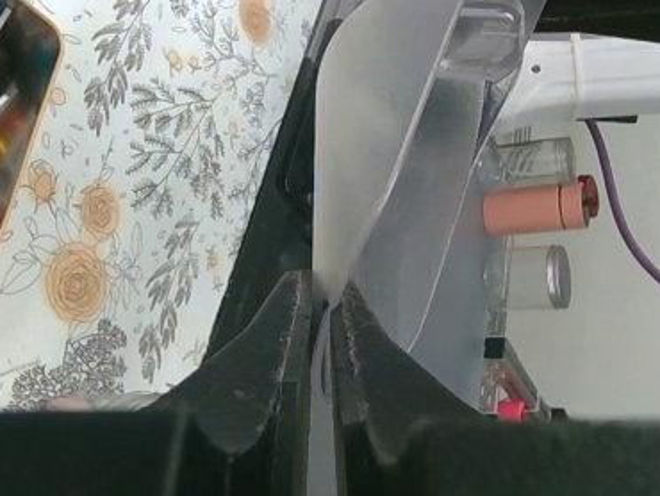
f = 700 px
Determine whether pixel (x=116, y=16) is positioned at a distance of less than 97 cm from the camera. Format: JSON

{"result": true}

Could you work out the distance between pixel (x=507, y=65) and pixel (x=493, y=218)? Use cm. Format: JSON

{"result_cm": 81.0}

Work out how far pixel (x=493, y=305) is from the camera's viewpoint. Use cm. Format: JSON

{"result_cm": 97.7}

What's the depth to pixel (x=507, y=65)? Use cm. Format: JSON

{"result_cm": 18.2}

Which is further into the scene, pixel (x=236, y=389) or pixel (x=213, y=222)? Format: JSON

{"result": "pixel (x=213, y=222)"}

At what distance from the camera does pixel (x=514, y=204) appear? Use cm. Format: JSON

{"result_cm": 95.7}

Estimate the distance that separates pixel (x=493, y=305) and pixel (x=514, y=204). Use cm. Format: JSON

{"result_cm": 14.4}

